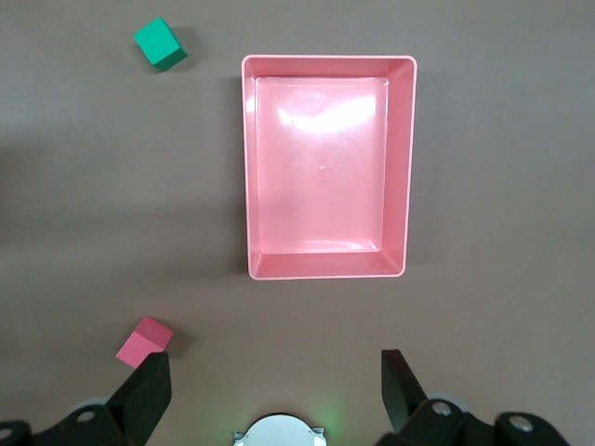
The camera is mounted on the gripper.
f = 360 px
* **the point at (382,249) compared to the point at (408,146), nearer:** the point at (408,146)
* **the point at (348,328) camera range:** 27.0 inches
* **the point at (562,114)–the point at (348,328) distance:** 21.0 inches
